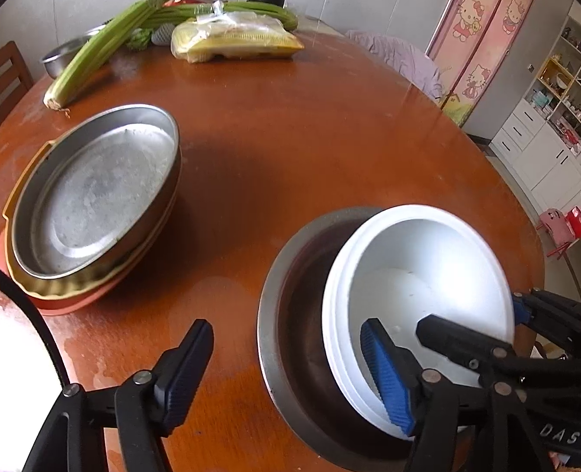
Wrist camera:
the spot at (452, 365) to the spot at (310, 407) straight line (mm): 82
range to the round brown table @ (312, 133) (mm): 263
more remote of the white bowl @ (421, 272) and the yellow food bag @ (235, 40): yellow food bag
